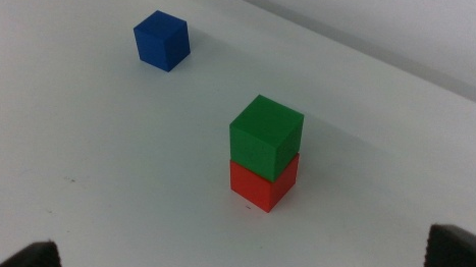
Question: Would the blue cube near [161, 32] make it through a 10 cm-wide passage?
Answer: Yes

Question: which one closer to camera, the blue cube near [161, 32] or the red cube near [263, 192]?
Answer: The red cube is nearer the lens.

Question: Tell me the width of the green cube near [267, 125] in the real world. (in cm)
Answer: Close to 6.6 cm.

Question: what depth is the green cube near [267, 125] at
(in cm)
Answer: About 39.8 cm from the camera.

